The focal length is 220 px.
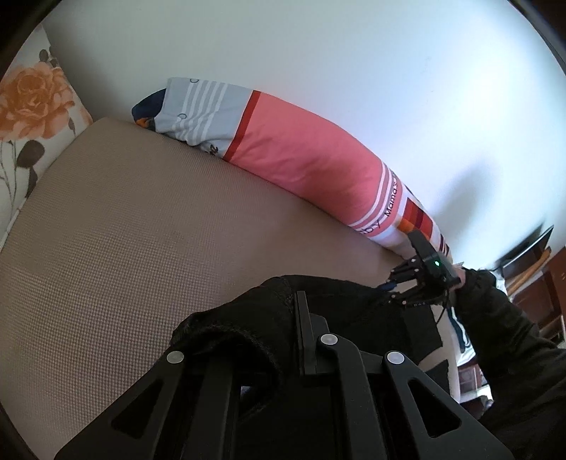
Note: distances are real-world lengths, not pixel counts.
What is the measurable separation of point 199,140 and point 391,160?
42.9 centimetres

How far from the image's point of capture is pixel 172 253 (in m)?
0.227

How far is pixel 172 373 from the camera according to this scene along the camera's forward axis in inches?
2.19

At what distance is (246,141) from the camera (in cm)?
34.3

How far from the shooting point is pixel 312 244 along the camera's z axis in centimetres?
38.9

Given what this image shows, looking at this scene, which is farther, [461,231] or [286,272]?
[461,231]

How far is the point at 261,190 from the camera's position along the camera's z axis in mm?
385

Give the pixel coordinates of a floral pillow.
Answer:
(32,106)

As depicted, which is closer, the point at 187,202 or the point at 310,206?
the point at 187,202

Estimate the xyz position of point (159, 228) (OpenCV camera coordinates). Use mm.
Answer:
(-149, -14, 231)

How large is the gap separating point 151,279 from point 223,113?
0.286 metres

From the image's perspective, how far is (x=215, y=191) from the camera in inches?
12.43

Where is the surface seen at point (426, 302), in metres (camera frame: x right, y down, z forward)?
(0.278, 0.120, 0.348)

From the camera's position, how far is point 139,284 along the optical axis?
185 millimetres

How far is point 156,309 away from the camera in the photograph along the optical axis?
0.185 meters

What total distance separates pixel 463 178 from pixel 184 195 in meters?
0.759

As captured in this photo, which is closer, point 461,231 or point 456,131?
point 456,131

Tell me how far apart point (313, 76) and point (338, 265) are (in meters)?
0.366

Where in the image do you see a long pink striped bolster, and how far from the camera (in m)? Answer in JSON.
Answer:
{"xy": [311, 159], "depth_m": 0.382}
